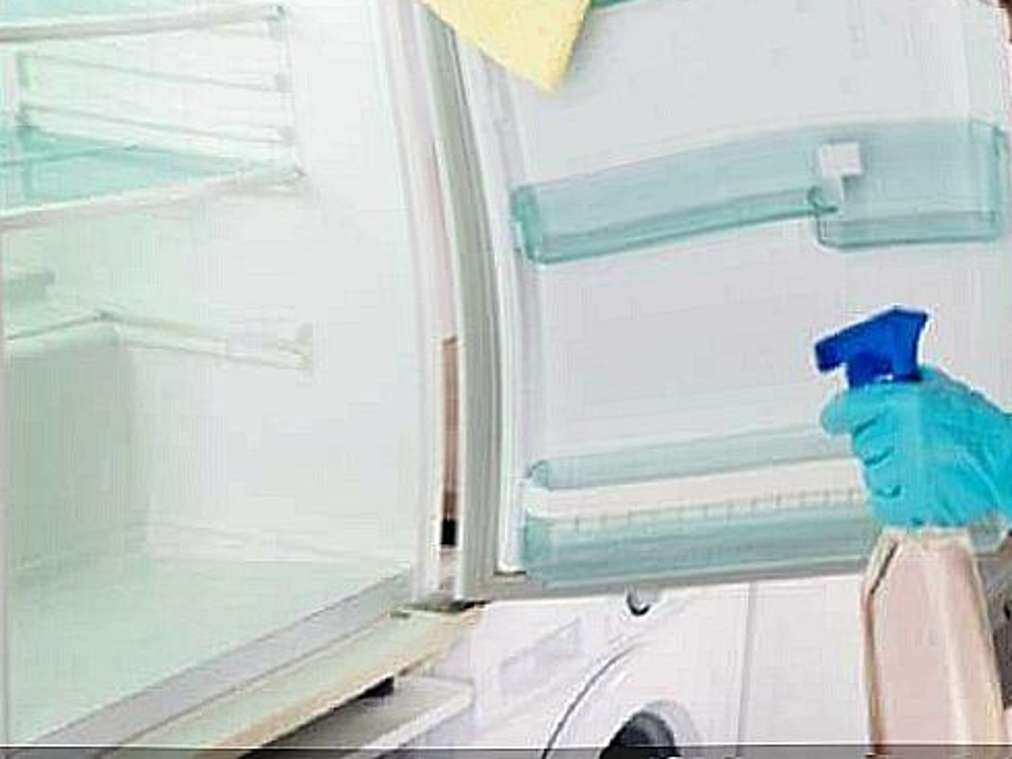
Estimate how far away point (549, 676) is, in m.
2.242
